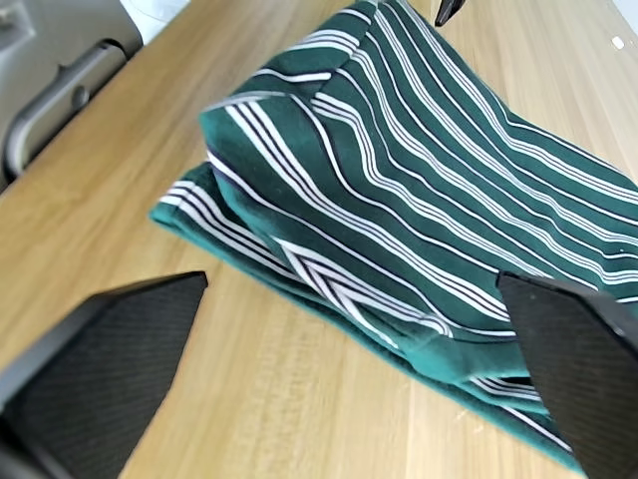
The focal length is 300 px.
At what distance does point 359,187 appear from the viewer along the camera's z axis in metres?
0.159

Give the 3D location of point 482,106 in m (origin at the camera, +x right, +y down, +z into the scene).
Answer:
(0.132, -0.126, 0.255)

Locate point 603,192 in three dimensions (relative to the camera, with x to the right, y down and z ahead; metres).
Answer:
(0.258, -0.060, 0.279)

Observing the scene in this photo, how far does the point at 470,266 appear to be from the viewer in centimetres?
17.4

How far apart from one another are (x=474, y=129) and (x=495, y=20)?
0.262 m

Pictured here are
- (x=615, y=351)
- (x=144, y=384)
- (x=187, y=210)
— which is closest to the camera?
(x=615, y=351)

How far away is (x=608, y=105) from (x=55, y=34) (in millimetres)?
599

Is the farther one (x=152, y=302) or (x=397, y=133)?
(x=397, y=133)

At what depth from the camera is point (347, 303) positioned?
12.6 cm

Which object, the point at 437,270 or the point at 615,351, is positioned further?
the point at 437,270

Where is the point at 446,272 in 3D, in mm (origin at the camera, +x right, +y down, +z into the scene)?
(66, 9, 165)

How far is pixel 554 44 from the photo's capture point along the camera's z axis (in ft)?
1.392

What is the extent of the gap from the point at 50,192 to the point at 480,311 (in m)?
0.193

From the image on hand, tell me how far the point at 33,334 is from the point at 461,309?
0.557 ft

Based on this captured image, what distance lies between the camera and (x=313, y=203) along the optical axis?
140 mm

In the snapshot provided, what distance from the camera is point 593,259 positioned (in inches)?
9.33

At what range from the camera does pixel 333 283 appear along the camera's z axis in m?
0.126

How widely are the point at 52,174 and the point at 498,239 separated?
0.756 ft

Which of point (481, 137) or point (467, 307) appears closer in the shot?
point (467, 307)

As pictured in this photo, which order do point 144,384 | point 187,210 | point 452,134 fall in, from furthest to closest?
point 452,134
point 187,210
point 144,384

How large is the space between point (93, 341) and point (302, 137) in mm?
114

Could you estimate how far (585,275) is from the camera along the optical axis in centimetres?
22.3

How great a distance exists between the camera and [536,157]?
0.265 meters
